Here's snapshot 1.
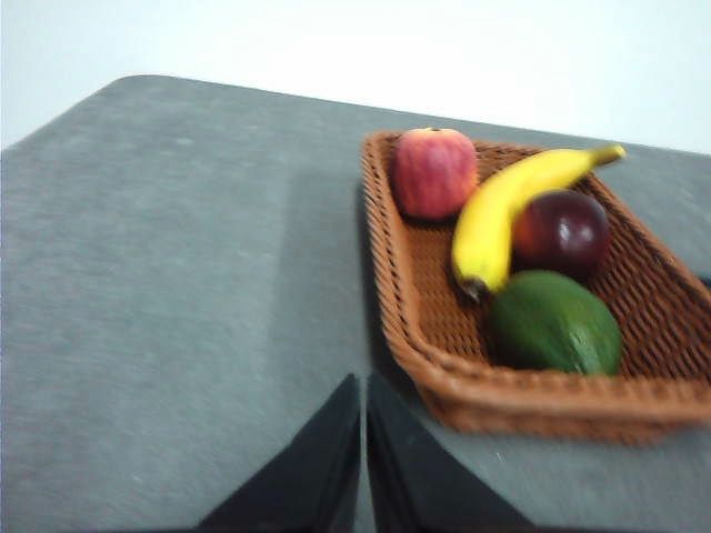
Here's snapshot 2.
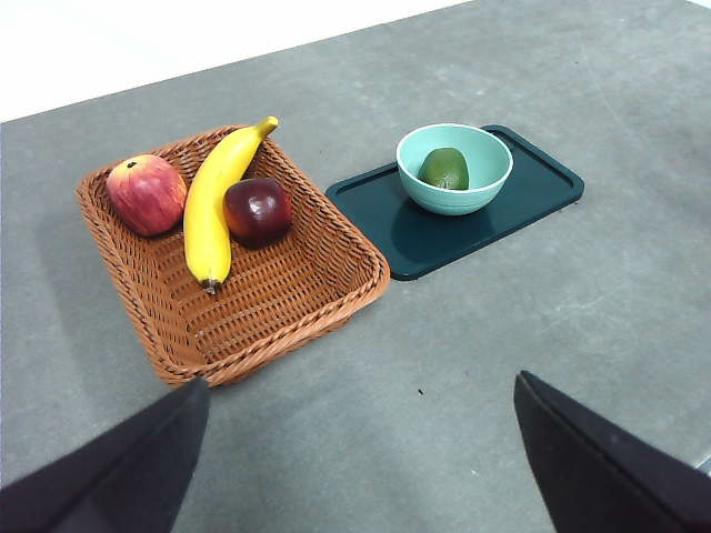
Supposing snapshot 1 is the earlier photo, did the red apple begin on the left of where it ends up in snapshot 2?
No.
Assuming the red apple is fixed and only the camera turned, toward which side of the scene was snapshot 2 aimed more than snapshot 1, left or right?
Right.
